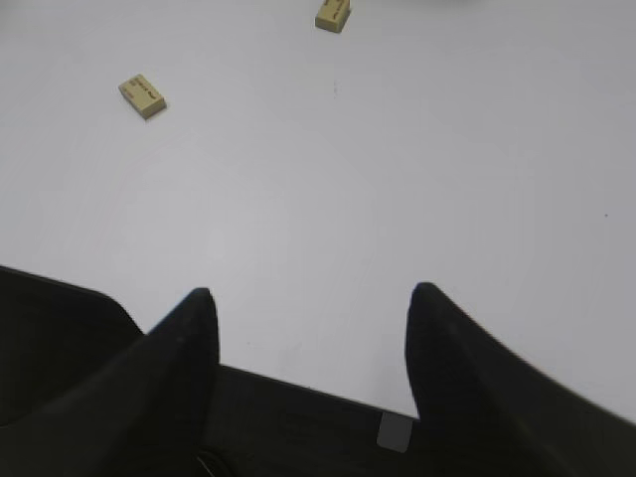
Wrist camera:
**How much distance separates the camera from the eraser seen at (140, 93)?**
37.9 centimeters

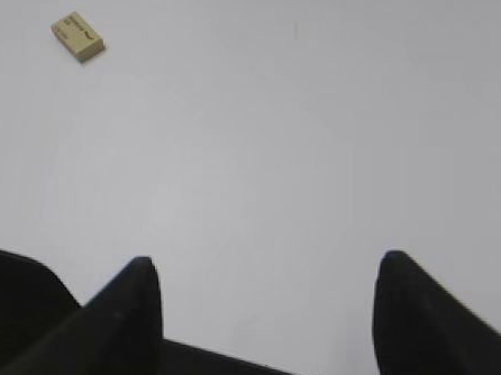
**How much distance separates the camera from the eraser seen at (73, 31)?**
38.0 centimeters

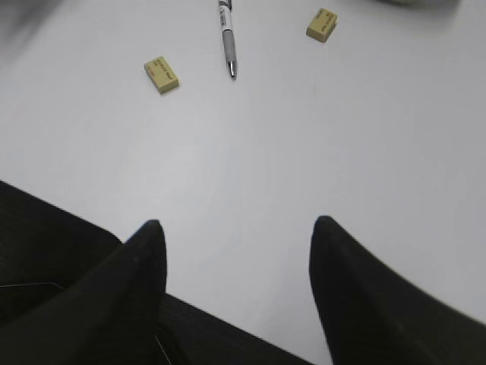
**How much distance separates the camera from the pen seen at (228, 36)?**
38.4 centimeters

